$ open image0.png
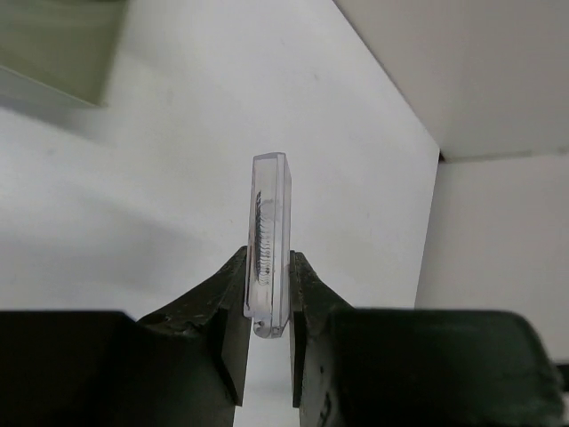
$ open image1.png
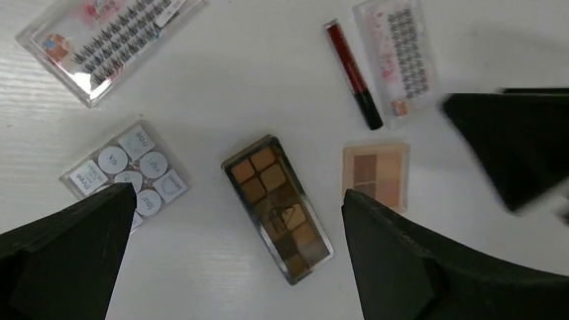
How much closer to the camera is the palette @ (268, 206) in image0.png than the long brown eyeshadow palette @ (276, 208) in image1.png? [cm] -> 20.6
